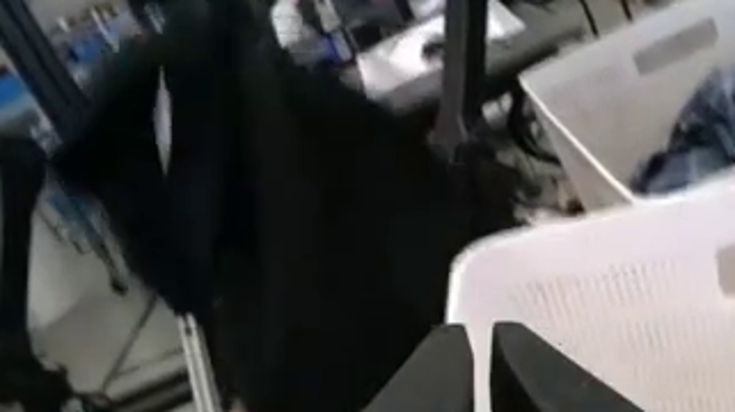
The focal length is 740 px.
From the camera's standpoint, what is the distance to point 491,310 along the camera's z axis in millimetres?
333

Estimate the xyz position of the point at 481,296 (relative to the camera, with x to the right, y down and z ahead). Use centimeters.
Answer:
(5.2, 4.1, 33.0)

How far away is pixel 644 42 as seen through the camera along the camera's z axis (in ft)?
2.297

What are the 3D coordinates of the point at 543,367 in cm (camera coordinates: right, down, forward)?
(2.1, 1.9, 8.5)

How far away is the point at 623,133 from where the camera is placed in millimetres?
717

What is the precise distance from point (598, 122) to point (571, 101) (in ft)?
0.113

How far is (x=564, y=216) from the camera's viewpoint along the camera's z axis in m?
0.850

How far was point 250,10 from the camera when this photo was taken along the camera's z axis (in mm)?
594

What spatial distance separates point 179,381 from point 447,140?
49.3 centimetres

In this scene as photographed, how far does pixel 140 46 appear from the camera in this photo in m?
0.592

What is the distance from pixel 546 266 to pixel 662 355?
0.072 meters

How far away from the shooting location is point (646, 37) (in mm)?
699

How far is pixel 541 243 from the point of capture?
0.333m

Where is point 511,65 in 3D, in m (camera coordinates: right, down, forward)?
(0.229, -0.221, 1.162)

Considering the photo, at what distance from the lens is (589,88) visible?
27.97 inches
